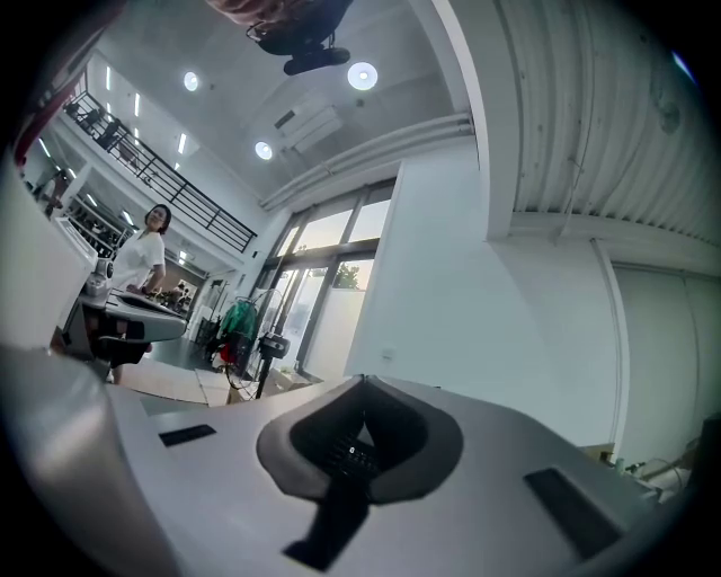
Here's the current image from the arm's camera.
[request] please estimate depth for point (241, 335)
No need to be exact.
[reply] 2.9 m
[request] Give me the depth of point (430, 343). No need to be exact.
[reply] 1.3 m
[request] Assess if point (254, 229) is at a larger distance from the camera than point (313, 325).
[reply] yes
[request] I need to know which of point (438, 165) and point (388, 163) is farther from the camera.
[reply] point (388, 163)
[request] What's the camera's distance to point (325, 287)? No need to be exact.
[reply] 2.7 m
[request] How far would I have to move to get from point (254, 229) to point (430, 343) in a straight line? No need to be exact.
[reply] 5.7 m
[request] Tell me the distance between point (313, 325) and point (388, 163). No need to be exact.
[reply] 3.4 m
